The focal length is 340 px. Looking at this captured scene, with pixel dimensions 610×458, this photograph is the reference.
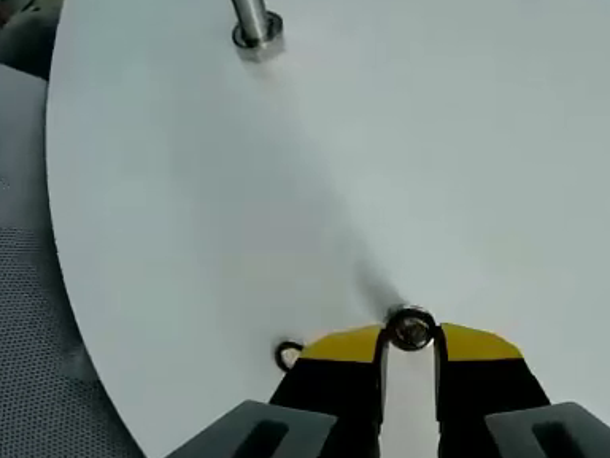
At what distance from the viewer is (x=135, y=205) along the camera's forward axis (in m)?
0.20

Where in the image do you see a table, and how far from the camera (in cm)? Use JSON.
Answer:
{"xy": [499, 81], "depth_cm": 17.9}

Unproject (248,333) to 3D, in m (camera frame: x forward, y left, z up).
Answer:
(0.174, 0.032, -0.056)

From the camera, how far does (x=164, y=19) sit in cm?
23.4

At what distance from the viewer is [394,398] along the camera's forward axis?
156 millimetres

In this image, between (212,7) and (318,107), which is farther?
(212,7)

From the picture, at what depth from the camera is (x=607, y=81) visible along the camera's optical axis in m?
0.17

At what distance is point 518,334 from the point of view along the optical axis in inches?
5.92

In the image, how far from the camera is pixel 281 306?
174 mm

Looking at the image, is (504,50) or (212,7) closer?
(504,50)

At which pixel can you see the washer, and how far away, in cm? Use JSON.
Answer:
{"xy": [409, 329], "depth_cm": 11.5}

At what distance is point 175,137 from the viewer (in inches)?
8.06

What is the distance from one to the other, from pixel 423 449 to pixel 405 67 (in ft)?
0.76

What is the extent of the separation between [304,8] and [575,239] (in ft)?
0.81

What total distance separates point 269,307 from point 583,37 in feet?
1.04

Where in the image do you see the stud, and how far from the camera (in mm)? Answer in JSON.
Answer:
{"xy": [250, 8], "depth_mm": 167}

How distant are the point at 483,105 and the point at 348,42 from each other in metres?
0.10

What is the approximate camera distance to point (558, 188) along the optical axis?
16.0cm

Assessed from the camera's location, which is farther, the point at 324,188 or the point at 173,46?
the point at 173,46

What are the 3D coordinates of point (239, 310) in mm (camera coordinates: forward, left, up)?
(177, 37, -44)
